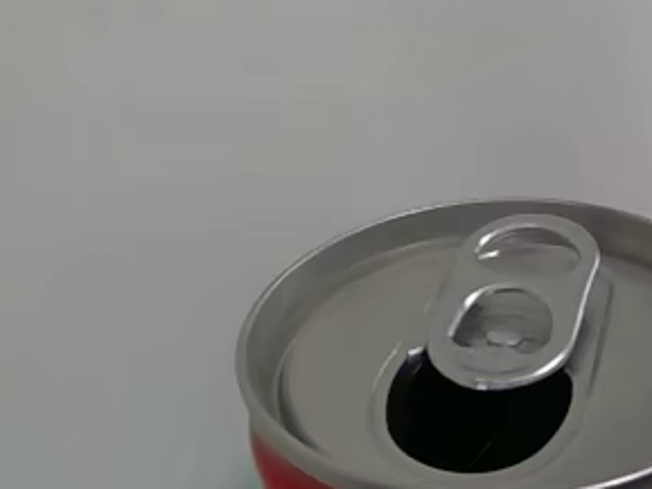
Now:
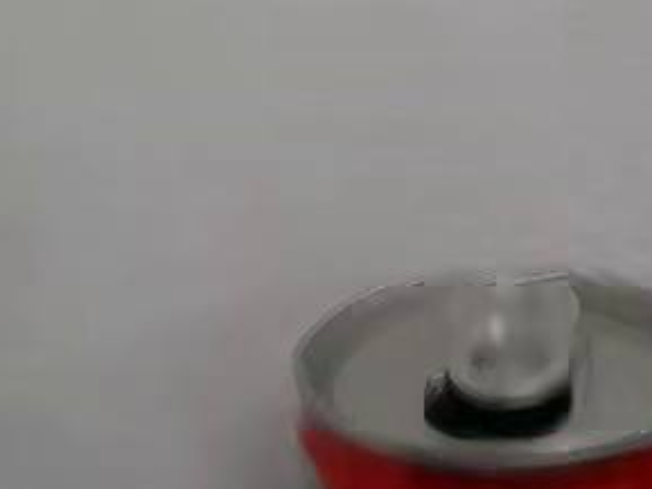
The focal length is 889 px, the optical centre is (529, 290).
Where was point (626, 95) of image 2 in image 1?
[457, 90]
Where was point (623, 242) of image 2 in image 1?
[455, 167]
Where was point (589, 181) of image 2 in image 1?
[438, 130]
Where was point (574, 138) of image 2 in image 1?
[430, 106]
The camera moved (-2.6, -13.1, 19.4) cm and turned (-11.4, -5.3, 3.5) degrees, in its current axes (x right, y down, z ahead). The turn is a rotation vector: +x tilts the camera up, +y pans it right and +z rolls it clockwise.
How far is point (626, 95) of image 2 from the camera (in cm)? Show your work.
Same point in image 1: (457, 90)
Lens distortion: small
Corrected for the turn = (457, 90) rotated by (11.4, 5.3, -3.5) degrees = (519, -103)
Disparity in y = -103 - 95 = -198 px
Pixels from centre = -103 - 290 = -393 px
Depth = (focal length · move down - pixels from centre · move ahead) / disparity = (889 · (-13.1) - (-393) · 19.4) / (-198) = (-11645.9 - (-7624.2)) / (-198) = -4021.7 / (-198) = 20.3 cm
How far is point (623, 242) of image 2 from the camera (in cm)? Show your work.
Same point in image 1: (455, 167)
Lens distortion: small
Corrected for the turn = (455, 167) rotated by (11.4, 5.3, -3.5) degrees = (523, -18)
Disparity in y = -18 - 242 = -260 px
Pixels from centre = -18 - 290 = -308 px
Depth = (focal length · move down - pixels from centre · move ahead) / disparity = (889 · (-13.1) - (-308) · 19.4) / (-260) = (-11645.9 - (-5975.2)) / (-260) = -5670.7 / (-260) = 21.8 cm
